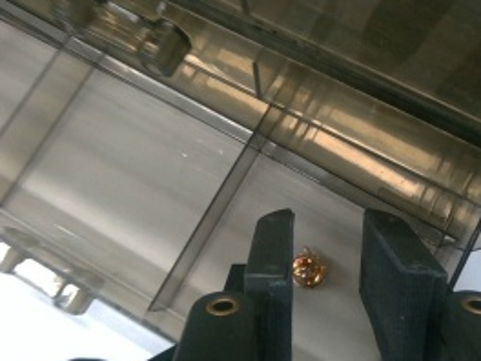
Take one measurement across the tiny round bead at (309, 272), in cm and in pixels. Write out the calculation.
Actual size ≈ 1.3 cm
Endpoints: (309, 248), (309, 287)
Apparent size = 287 - 248 = 39 px
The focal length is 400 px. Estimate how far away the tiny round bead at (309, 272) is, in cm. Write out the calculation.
Depth = focal length · actual size / apparent size = 400 · 1.3 / 39 = 13.3 cm
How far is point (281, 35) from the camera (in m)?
0.080
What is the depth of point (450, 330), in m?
0.065
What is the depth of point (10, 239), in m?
0.121
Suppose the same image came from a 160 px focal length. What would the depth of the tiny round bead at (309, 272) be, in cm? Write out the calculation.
Depth = focal length · actual size / apparent size = 160 · 1.3 / 39 = 5.3 cm
